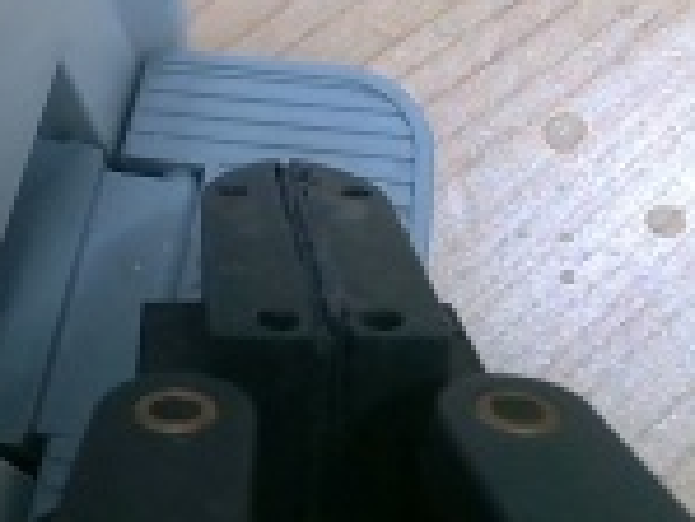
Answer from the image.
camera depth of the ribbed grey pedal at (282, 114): 11.4 centimetres
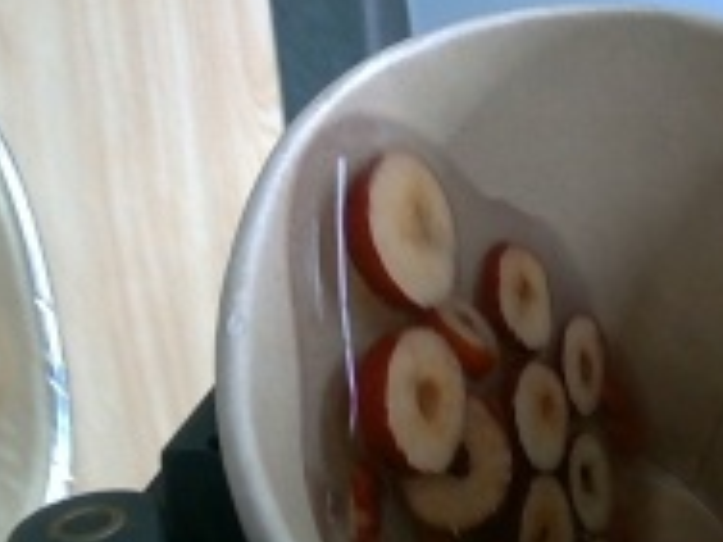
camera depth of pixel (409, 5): 170.1 centimetres
